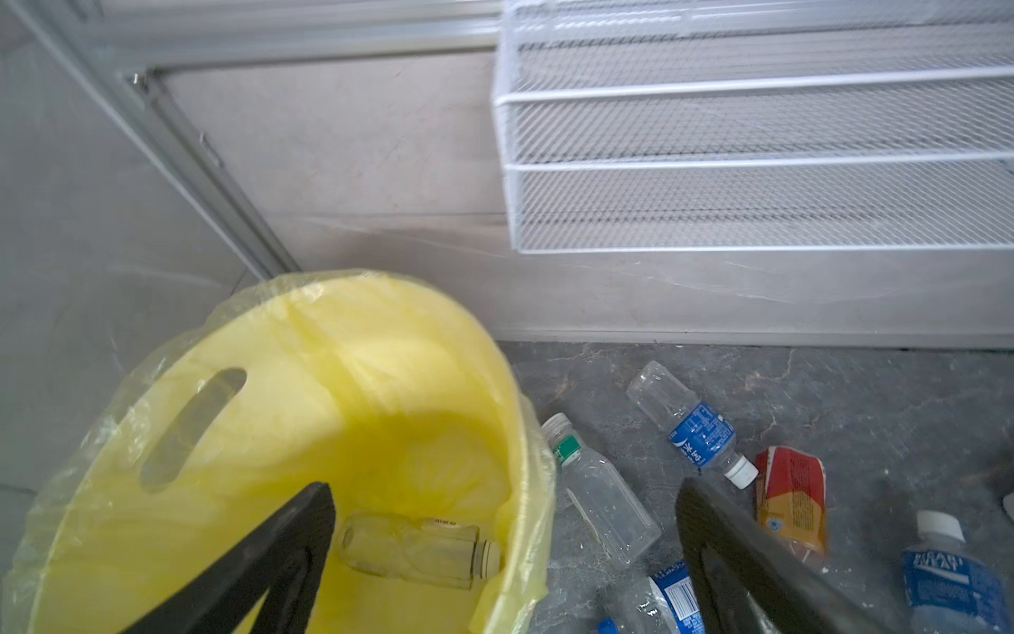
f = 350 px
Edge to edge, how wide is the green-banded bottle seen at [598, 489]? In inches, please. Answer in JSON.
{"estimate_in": 2.4}
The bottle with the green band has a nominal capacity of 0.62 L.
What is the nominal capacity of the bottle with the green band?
0.62 L
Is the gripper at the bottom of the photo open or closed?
It is open.
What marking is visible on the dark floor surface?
Pale, crack-like veins.
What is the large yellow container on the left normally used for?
It is normally used for holding discarded items or rubbish.
